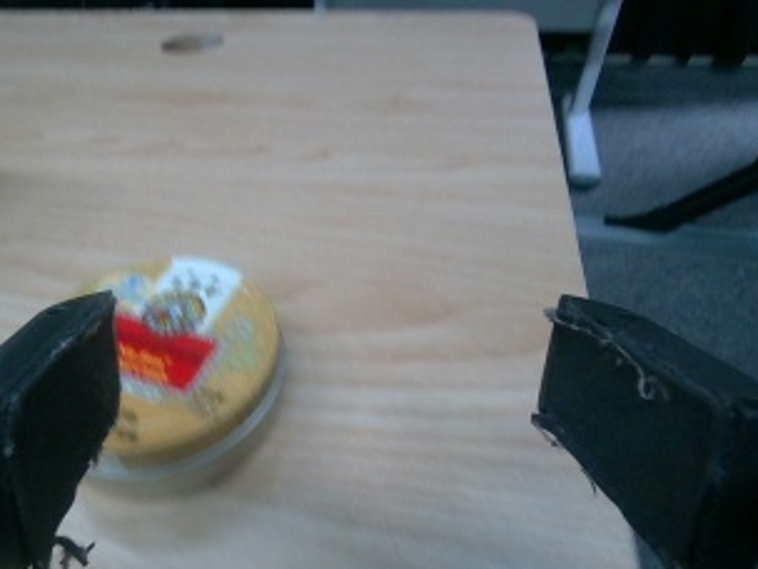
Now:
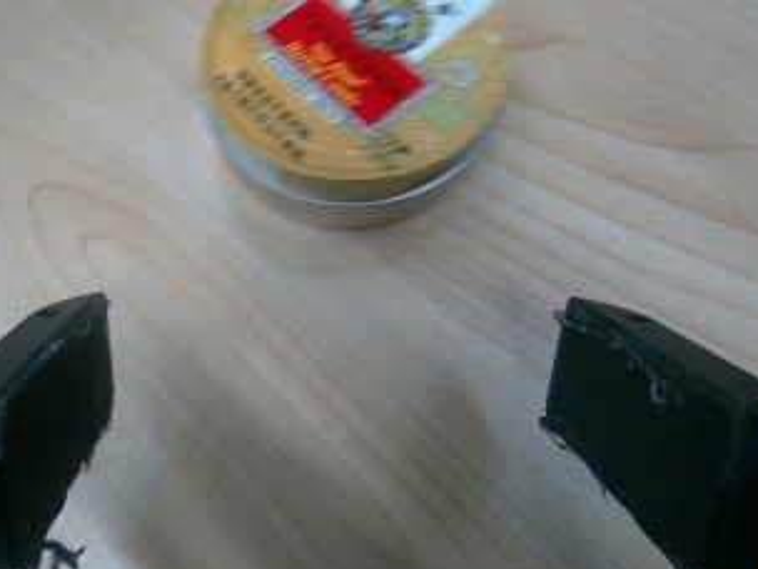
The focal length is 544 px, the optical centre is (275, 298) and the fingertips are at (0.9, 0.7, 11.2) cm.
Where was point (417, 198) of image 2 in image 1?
[254, 433]
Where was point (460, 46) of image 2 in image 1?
[233, 310]
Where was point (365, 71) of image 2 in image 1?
[167, 352]
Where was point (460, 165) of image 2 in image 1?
[271, 394]
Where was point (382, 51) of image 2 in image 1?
[175, 334]
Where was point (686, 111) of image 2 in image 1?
[413, 297]
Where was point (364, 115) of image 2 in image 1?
[177, 386]
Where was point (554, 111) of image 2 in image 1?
[327, 330]
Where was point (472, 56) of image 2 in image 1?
[245, 314]
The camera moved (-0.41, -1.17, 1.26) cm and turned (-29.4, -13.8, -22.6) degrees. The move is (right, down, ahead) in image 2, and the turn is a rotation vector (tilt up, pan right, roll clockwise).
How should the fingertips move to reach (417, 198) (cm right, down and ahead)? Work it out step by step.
Match in image 1: (254, 433)
Lens distortion: small
Corrected for the turn = (254, 433) rotated by (29.4, 13.8, 22.6) degrees = (391, 161)
Disparity in y = 161 - 198 = -37 px
Pixels from centre = 161 - 298 = -137 px
Depth = (focal length · move down - pixels from centre · move ahead) / disparity = (544 · (-1.17) - (-137) · 1.26) / (-37) = (-636.48 - (-172.62)) / (-37) = -463.86 / (-37) = 12.5 cm
Right of the camera = (x - centre x) · depth / focal length = (417 - 275) · 12.5 / 544 = 3.3 cm
Down from the camera = (y - centre y) · depth / focal length = (198 - 298) · 12.5 / 544 = -2.3 cm
Offset = (right, down, depth) - fingertips = (3.3, -2.3, 12.5) - (0.9, 0.7, 11.2) = (2.4, -3.0, 1.3) cm
Is that point where the fingertips would close? no
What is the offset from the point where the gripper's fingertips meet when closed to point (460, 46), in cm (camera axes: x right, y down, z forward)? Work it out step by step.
Match in image 1: (233, 310)
Lens distortion: small
Corrected for the turn = (233, 310) rotated by (29.4, 13.8, 22.6) degrees = (428, 20)
Disparity in x = 428 - 460 = -32 px
Pixels from centre = 428 - 275 = 153 px
Depth = (focal length · move right - pixels from centre · move ahead) / disparity = (544 · (-0.41) - 153 · 1.26) / (-32) = (-223.04 - 192.78) / (-32) = -415.82 / (-32) = 13.0 cm
Right of the camera = (x - centre x) · depth / focal length = (460 - 275) · 13.0 / 544 = 4.4 cm
Down from the camera = (y - centre y) · depth / focal length = (46 - 298) · 13.0 / 544 = -6.0 cm
Offset = (right, down, depth) - fingertips = (4.4, -6.0, 13.0) - (0.9, 0.7, 11.2) = (3.5, -6.7, 1.8) cm
Is that point where the fingertips would close? no
